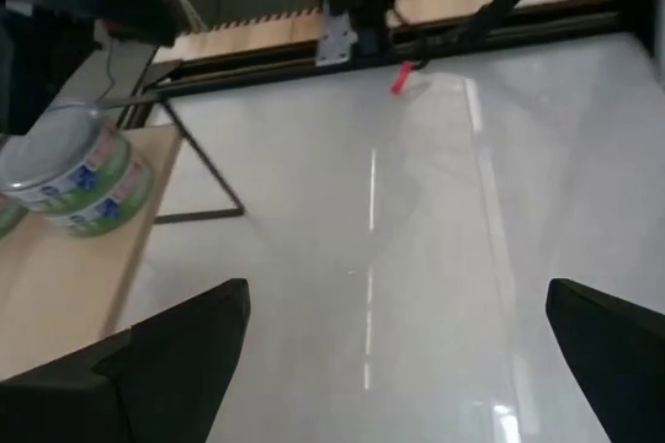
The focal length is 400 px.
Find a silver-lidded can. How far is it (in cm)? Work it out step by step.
Position in the image: (58, 166)
Edge pixels: (14, 197), (112, 125)
Size in pixels = sqrt((112 - 14)^2 + (197 - 125)^2) = 122 px
Physical size ≈ 7.8 cm
Distance = focal length * physical size / size in pixels = 400 * 7.8 / 122 = 25.6 cm
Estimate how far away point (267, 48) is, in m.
0.65
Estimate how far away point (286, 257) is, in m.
0.45
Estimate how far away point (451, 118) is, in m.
0.52
